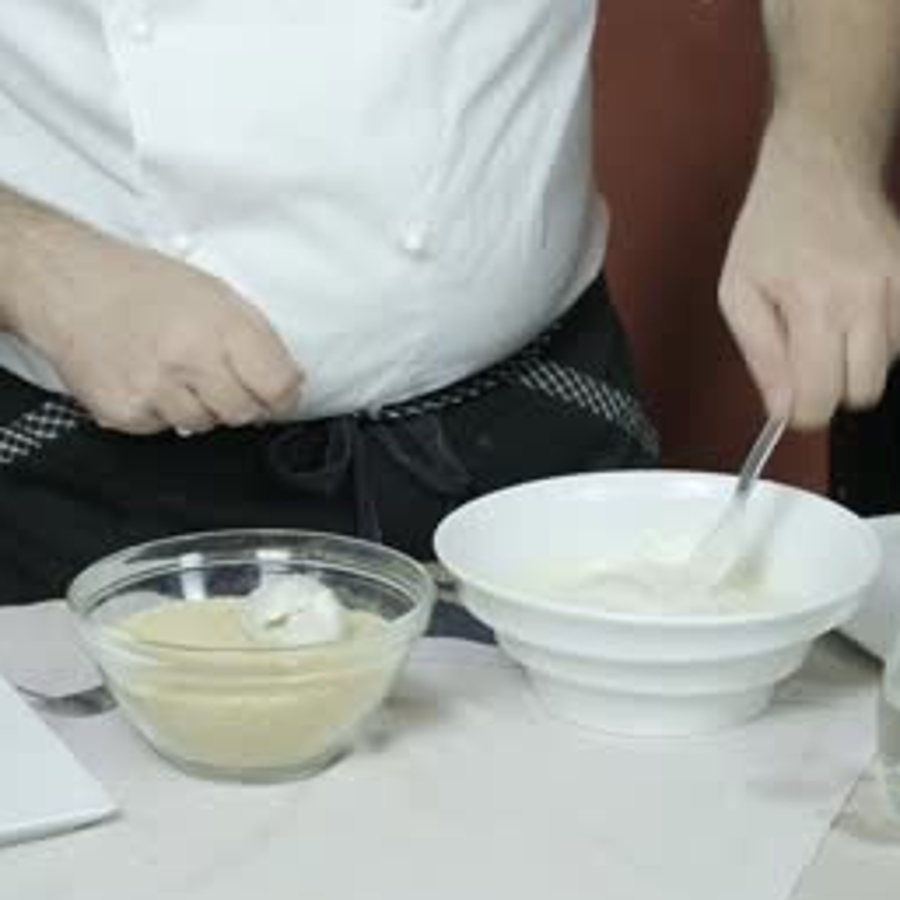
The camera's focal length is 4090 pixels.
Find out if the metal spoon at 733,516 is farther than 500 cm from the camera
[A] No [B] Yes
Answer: A
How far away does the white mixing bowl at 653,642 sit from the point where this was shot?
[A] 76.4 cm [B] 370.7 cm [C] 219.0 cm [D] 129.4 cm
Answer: C
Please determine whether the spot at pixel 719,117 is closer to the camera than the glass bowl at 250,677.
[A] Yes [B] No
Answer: B
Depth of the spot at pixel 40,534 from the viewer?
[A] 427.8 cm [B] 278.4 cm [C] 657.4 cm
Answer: B
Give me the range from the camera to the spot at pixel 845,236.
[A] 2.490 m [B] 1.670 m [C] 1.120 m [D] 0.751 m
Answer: A
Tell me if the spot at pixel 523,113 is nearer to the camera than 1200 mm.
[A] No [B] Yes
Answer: A
